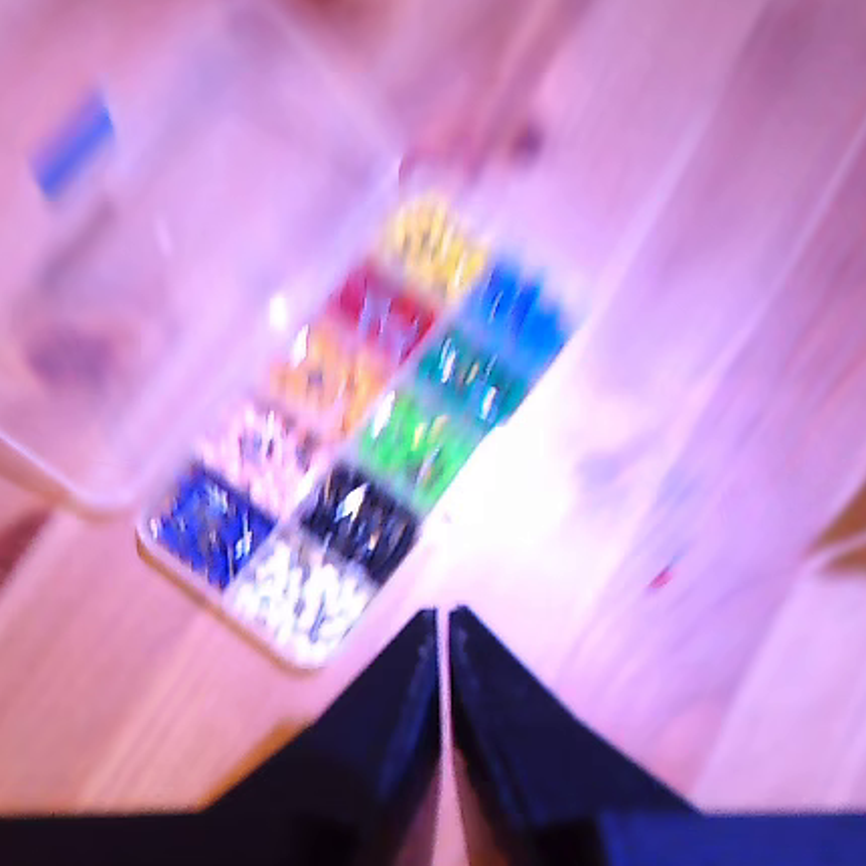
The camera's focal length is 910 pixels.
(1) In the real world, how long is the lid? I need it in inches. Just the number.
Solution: 6.5
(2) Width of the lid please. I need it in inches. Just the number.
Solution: 3.3
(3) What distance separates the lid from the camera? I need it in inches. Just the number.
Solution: 11.4
